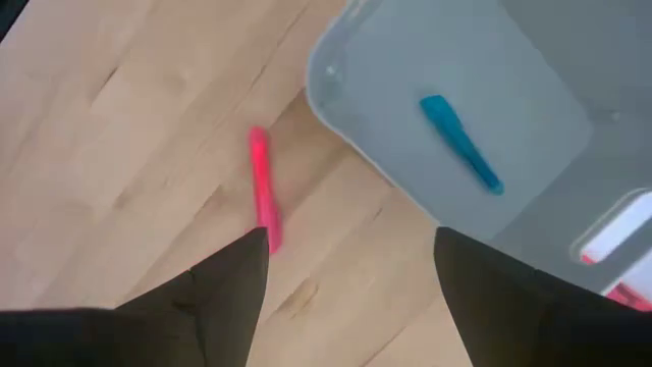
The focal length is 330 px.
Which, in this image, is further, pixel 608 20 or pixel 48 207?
pixel 48 207

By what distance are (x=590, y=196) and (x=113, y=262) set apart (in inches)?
12.92

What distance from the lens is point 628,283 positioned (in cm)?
27.5

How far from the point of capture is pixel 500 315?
7.4 centimetres

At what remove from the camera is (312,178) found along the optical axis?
0.758 ft

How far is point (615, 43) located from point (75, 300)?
0.379m

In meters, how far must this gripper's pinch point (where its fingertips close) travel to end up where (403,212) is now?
0.143

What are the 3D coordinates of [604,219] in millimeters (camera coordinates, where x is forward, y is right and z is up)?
(201, 172, -21)

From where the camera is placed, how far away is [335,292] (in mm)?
255

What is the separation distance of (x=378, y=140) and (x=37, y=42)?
8.58 inches

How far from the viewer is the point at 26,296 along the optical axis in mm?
237

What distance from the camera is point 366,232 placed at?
245 mm

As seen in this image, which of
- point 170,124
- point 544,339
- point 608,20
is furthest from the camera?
point 170,124

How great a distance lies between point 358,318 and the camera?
10.33 inches

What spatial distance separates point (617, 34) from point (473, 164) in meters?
0.101

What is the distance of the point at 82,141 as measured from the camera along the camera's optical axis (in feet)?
0.696

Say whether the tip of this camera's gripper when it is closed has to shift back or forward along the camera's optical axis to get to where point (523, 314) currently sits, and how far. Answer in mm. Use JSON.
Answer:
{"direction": "back", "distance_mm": 42}

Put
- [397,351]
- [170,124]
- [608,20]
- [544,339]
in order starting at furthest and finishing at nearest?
1. [397,351]
2. [170,124]
3. [608,20]
4. [544,339]

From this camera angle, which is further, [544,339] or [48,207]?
[48,207]

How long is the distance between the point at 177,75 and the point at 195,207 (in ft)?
0.285

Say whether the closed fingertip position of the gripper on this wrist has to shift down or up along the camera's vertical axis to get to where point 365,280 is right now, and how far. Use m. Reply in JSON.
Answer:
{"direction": "down", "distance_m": 0.054}

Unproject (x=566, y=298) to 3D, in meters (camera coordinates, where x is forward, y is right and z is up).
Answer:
(0.063, 0.046, -0.021)

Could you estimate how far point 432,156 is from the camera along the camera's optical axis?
0.233m

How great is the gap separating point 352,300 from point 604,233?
0.558 feet

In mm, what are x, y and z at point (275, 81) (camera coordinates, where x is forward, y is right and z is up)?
(213, -31, 68)

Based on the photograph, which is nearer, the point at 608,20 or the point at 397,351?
the point at 608,20

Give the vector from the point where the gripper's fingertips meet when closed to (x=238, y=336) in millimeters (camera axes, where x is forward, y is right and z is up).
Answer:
(-32, -31, -17)
